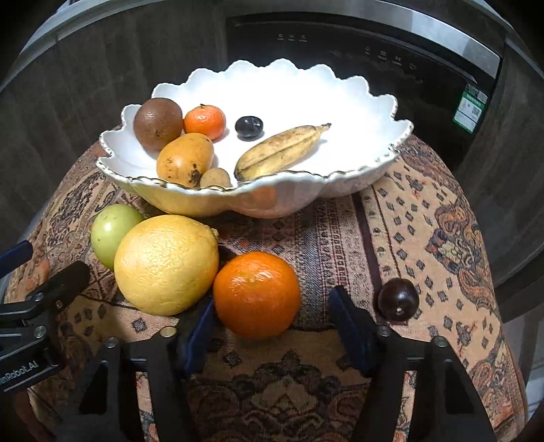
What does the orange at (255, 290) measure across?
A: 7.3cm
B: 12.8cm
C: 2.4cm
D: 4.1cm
D

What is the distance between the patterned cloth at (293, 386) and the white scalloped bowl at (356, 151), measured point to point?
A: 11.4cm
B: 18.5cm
B

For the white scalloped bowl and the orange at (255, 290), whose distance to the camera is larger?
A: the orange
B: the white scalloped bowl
B

